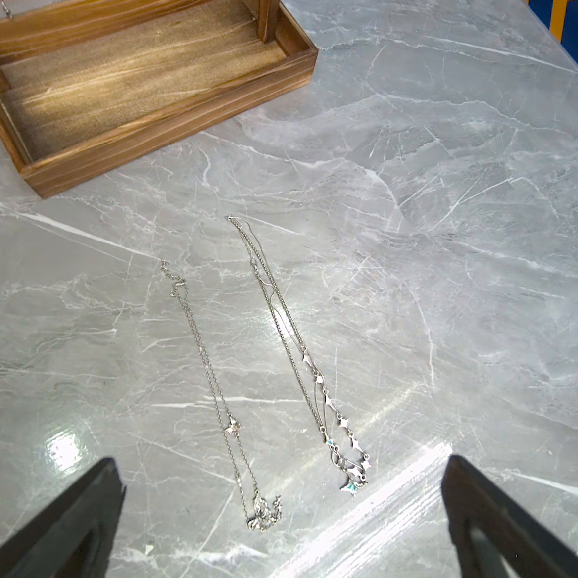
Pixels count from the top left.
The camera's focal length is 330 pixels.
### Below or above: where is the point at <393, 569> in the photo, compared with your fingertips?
below

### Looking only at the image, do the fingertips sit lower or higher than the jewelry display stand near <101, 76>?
lower

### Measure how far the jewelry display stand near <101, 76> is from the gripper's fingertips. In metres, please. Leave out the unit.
0.396

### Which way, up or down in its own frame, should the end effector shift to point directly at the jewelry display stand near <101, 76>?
up

